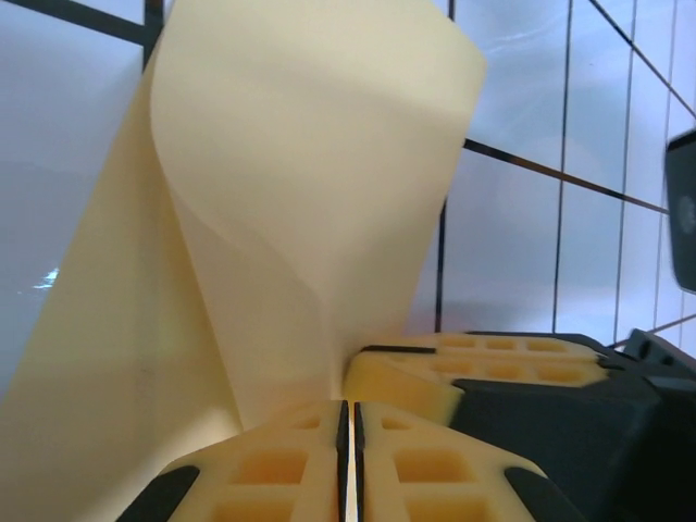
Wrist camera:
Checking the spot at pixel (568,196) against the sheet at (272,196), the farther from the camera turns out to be the spot at pixel (568,196).
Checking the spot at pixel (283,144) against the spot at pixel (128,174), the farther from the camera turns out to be the spot at pixel (283,144).
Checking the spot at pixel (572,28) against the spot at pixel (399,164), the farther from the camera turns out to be the spot at pixel (572,28).
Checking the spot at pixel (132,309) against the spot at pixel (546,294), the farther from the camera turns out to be the spot at pixel (546,294).
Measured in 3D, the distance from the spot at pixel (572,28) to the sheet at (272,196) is 20.3 centimetres.
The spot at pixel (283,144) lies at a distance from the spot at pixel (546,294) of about 16.2 centimetres.
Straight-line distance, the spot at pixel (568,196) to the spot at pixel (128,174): 21.3 centimetres.
